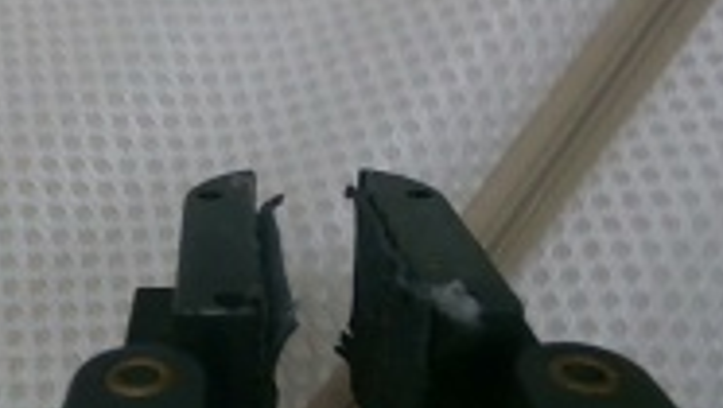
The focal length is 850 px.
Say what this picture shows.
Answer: A dark two-jawed gripper is held open above a white, dotted mesh-like surface with a tan strip running across it.
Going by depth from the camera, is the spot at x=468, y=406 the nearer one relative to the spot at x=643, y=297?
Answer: yep
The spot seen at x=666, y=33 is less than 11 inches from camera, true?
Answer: yep
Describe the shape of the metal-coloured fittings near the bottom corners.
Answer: They are round rings with a hole in the middle.
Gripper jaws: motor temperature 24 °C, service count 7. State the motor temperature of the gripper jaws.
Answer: The motor temperature of the gripper jaws is 24 °C.
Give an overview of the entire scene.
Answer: Two black gripper jaws with ragged inner edges reach in from the bottom of the view, with a gap between them. Behind them is a whitish surface covered in a regular pattern of small grey dots or holes. A tan band with a darker line along it runs diagonally up to the top right.
